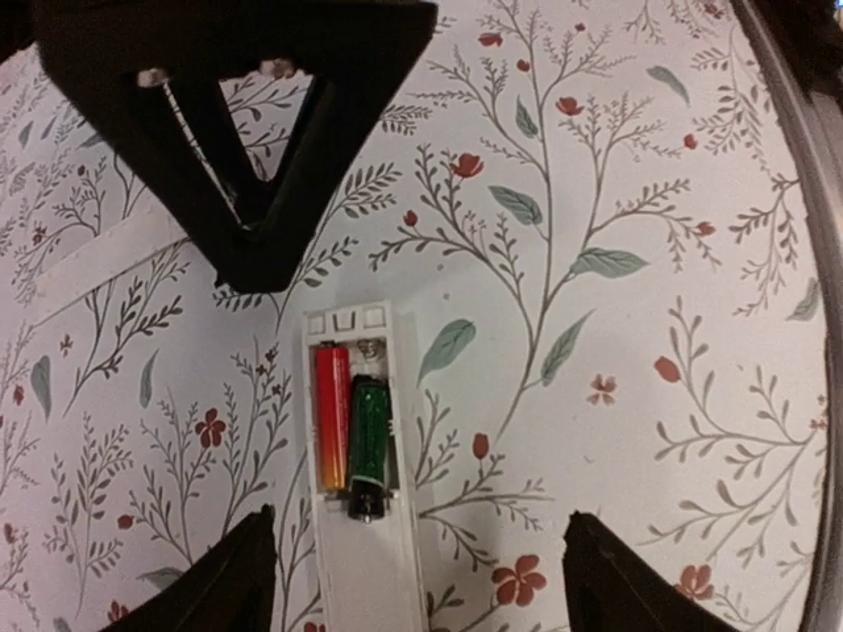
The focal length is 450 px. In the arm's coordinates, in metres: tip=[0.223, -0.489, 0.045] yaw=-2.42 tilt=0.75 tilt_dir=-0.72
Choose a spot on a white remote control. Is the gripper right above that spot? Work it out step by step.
White remote control: at (358, 540)
Going straight down, the gripper lands at: (437, 511)
Error right in the picture ≈ -0.019 m
Error up in the picture ≈ -0.005 m
Picture right, in the arm's axes = (cos(yaw), sin(yaw)) = (cos(-2.42), sin(-2.42)) = (-0.751, -0.661)
Picture up, in the arm's axes = (-sin(yaw), cos(yaw)) = (0.661, -0.751)
Move = error right * picture right + error up * picture up = -0.019 * (-0.751, -0.661) + (-0.005) * (0.661, -0.751) = (0.011, 0.016) m
New position = tip + move = (0.223, -0.489) + (0.011, 0.016) = (0.234, -0.473) m
Distance to move = sqrt(0.011^2 + 0.016^2) = 0.019 m
Lined up (within 0.02 m)? 0.019 < 0.02, so yes
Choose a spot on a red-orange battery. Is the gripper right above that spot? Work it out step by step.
Red-orange battery: at (332, 415)
Going straight down, the gripper lands at: (437, 511)
Error right in the picture ≈ -0.028 m
Error up in the picture ≈ 0.030 m
Picture right, in the arm's axes = (cos(yaw), sin(yaw)) = (cos(-2.42), sin(-2.42)) = (-0.751, -0.661)
Picture up, in the arm's axes = (-sin(yaw), cos(yaw)) = (0.661, -0.751)
Move = error right * picture right + error up * picture up = -0.028 * (-0.751, -0.661) + 0.030 * (0.661, -0.751) = (0.041, -0.004) m
New position = tip + move = (0.223, -0.489) + (0.041, -0.004) = (0.264, -0.493) m
Distance to move = sqrt(0.041^2 + (-0.004)^2) = 0.041 m
Lined up (within 0.02 m)? 0.041 >= 0.02, so no
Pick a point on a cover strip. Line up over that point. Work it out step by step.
Cover strip: at (106, 263)
Going straight down, the gripper lands at: (437, 511)
Error right in the picture ≈ -0.159 m
Error up in the picture ≈ 0.099 m
Picture right, in the arm's axes = (cos(yaw), sin(yaw)) = (cos(-2.42), sin(-2.42)) = (-0.751, -0.661)
Picture up, in the arm's axes = (-sin(yaw), cos(yaw)) = (0.661, -0.751)
Move = error right * picture right + error up * picture up = -0.159 * (-0.751, -0.661) + 0.099 * (0.661, -0.751) = (0.185, 0.031) m
New position = tip + move = (0.223, -0.489) + (0.185, 0.031) = (0.408, -0.458) m
Distance to move = sqrt(0.185^2 + 0.031^2) = 0.188 m
Already lined up (within 0.02 m)? 0.188 >= 0.02, so no
